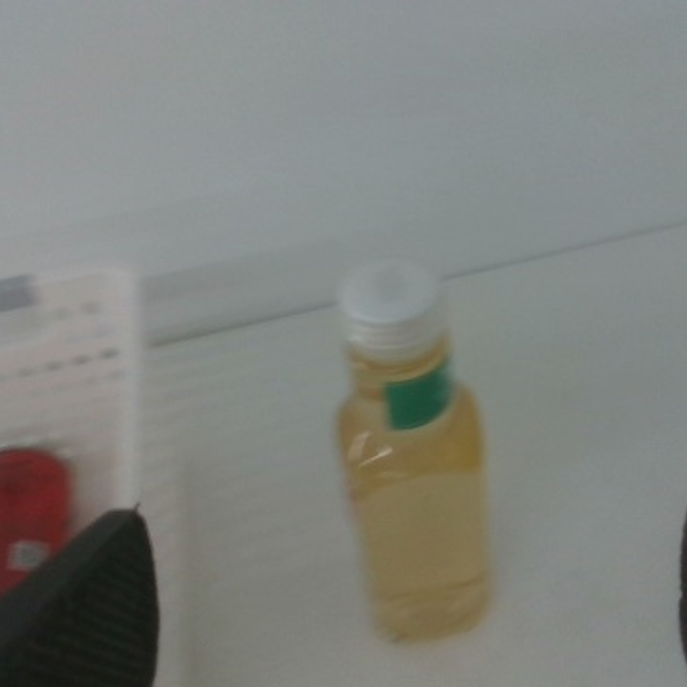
- How far the fingers are from the red can? Answer in a sentence.
- It's 39.2 cm.
- Q: lateral offset of the dustbin from the end effector's fingertips. Tell me briefly.
- Looks like 18.3 cm left.
- Along the gripper's forward direction, how far do the fingertips have left to the yellow bottle? Tell me briefly.
- 19.9 cm ahead.
